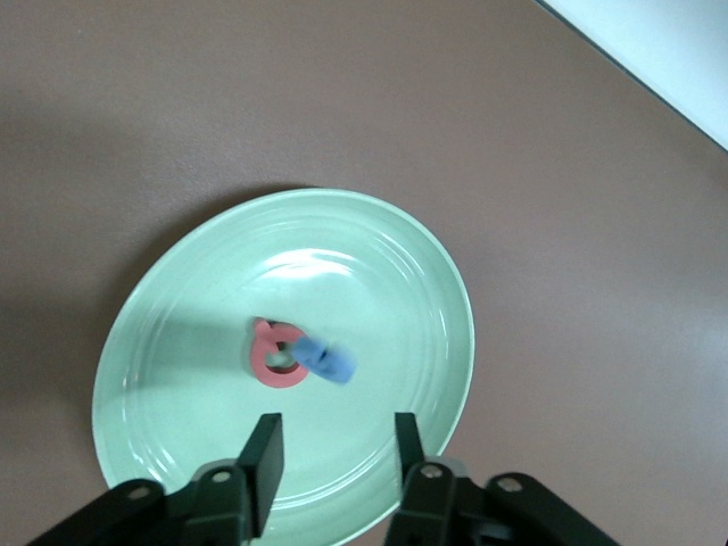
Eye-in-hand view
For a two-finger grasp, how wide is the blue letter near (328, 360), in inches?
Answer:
I'd say 0.6 inches.
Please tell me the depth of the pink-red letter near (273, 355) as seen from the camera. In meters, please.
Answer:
That's 0.225 meters.
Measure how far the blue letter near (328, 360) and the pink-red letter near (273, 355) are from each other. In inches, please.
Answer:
It comes to 1.2 inches.
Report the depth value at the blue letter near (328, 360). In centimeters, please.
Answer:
Roughly 23.8 centimeters.
